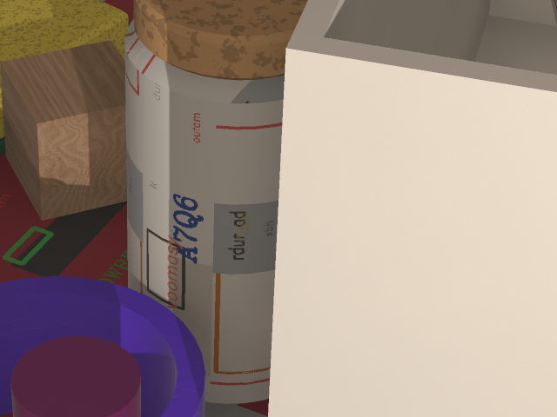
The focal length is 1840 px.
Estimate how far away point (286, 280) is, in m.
0.412
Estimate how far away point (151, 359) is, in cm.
57.7
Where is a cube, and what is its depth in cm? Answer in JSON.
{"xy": [67, 128], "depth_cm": 66.7}
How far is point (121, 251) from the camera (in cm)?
67.4
